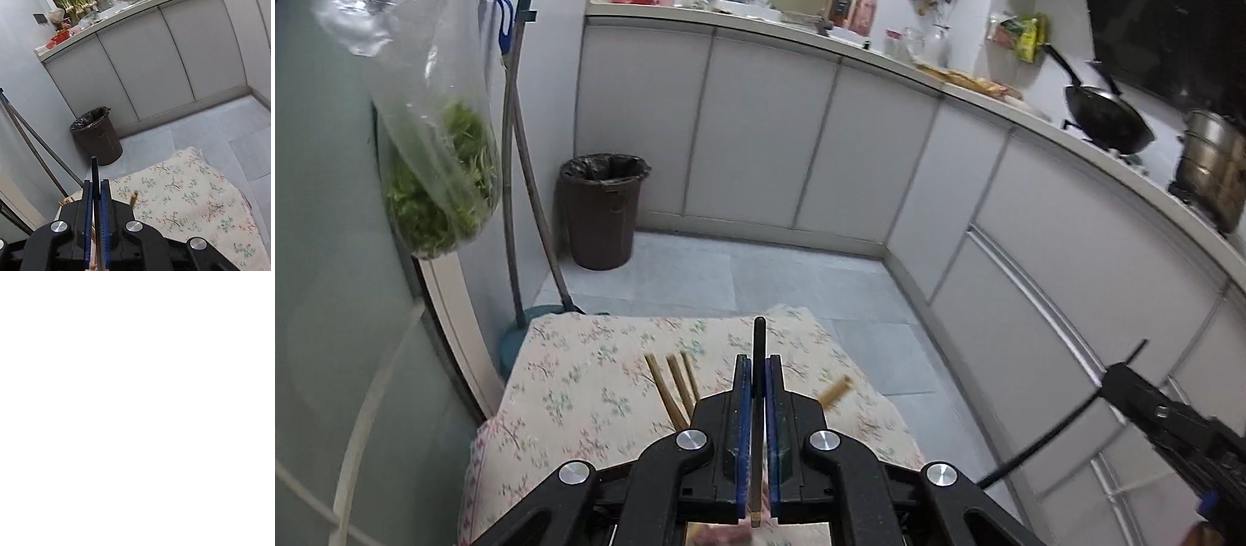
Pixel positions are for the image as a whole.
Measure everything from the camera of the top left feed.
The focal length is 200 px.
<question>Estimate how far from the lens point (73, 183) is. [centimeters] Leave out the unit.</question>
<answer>112.2</answer>
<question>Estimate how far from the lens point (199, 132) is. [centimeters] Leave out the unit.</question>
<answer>118.4</answer>
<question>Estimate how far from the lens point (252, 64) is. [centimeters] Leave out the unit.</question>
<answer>101.6</answer>
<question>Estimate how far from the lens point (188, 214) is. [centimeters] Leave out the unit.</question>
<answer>47.3</answer>
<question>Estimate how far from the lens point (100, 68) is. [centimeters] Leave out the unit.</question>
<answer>119.9</answer>
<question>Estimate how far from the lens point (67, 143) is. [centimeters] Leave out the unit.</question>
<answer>119.3</answer>
